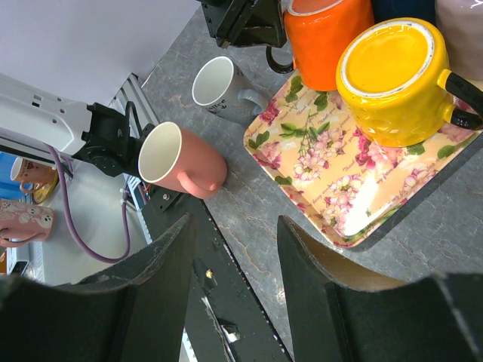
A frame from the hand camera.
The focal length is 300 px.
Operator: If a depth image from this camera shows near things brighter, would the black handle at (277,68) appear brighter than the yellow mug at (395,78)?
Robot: no
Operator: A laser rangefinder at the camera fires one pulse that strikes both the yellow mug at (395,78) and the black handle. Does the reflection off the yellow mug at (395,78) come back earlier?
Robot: yes
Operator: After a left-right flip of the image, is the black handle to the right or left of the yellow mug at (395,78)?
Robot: right
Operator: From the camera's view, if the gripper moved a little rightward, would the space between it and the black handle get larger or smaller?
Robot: smaller
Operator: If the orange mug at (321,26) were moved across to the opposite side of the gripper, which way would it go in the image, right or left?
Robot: left
